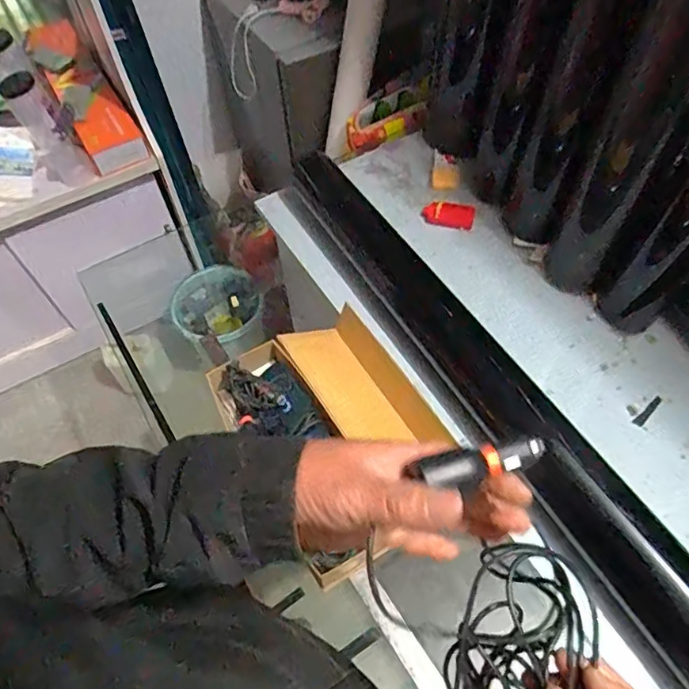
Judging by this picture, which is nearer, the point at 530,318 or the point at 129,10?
the point at 530,318

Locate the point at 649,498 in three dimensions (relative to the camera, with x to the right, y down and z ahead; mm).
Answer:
(440, 222, 806)

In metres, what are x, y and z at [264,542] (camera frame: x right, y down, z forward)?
(-0.047, 0.116, 0.328)

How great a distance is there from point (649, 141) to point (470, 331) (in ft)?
1.293

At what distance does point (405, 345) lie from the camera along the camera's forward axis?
3.450ft

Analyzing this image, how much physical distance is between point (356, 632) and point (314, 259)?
67.5 centimetres

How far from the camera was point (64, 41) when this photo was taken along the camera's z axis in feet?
4.714

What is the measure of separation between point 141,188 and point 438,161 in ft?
2.662

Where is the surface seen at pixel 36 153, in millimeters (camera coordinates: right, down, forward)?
(-757, -471, 1376)

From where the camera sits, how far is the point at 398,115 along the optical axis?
4.126 feet

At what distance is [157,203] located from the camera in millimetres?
1569

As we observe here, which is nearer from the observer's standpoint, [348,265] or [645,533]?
[645,533]

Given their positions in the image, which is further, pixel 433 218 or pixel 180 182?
pixel 180 182

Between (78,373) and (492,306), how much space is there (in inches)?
56.08

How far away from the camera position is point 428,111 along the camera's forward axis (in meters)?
1.200

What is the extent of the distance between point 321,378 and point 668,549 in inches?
22.45

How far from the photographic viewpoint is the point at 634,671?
2.470 feet

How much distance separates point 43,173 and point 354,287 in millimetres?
860

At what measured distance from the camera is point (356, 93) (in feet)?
4.237

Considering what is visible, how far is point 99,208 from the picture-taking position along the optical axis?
151.8cm

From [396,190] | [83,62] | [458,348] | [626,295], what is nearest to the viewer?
[626,295]

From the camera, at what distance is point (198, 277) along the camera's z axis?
5.301 ft

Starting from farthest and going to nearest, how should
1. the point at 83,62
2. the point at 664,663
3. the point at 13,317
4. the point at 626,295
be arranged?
the point at 13,317
the point at 83,62
the point at 626,295
the point at 664,663
